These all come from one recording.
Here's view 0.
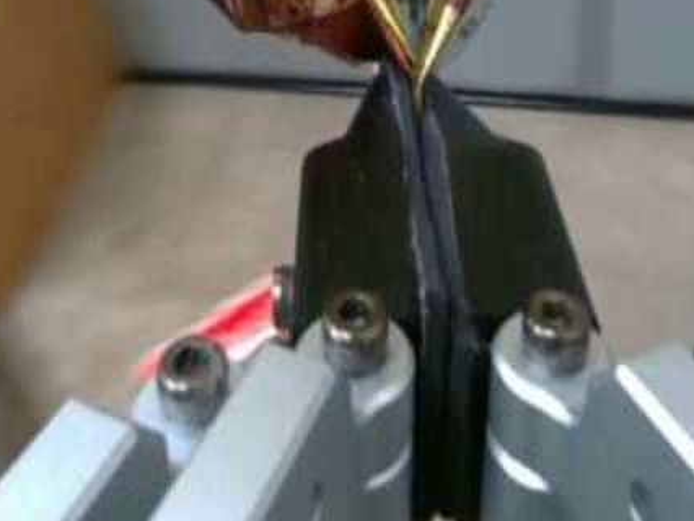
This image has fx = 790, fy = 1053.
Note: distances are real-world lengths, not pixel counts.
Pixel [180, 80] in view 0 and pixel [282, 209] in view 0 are 0.221 meters apart.
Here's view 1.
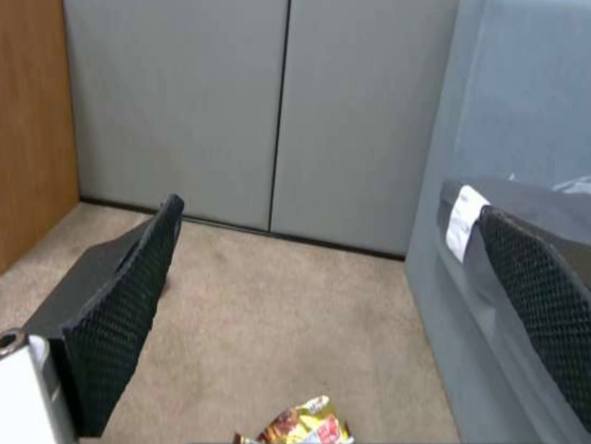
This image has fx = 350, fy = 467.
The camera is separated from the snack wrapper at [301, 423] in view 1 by 0.533 meters.
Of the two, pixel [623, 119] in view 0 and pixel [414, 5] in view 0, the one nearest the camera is pixel [414, 5] in view 0.
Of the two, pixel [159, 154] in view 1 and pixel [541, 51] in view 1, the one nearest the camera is pixel [541, 51] in view 1.
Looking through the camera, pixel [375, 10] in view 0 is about 0.138 meters away.
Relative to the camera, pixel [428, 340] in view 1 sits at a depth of 0.762 meters.
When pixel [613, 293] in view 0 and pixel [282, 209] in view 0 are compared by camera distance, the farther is pixel [282, 209] in view 0.
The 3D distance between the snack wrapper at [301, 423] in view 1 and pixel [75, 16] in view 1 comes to 0.880 meters.
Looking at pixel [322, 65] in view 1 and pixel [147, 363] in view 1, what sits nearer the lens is pixel [147, 363] in view 1.
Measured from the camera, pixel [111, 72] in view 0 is 0.902 meters away.
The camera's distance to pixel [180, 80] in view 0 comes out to 0.920 meters.
